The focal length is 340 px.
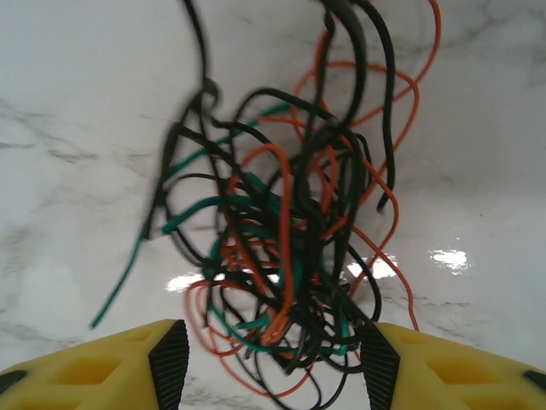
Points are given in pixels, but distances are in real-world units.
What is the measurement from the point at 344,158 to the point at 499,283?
87mm

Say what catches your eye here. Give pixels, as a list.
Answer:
- cables (291, 247)

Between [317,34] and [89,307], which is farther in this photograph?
[89,307]

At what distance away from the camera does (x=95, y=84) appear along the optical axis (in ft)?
0.533

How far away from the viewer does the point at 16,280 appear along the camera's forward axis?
0.685 feet

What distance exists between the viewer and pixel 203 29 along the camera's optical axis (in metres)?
0.143

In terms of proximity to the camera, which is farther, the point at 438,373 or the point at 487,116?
the point at 487,116

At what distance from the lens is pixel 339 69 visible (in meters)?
0.137

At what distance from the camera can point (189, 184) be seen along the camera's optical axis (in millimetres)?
165

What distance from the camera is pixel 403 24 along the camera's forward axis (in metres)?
0.128

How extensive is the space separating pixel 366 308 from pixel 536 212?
81mm

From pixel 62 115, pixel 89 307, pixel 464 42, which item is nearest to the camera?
pixel 464 42

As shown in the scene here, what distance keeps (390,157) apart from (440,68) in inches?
1.49

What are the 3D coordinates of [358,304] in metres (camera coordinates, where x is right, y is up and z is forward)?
(0.041, -0.046, 0.161)

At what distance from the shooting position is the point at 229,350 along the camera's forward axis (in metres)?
0.184

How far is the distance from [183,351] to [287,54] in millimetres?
118

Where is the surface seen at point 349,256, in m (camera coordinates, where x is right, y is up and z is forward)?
(0.035, -0.023, 0.156)

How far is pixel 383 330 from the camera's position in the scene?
8.1 cm
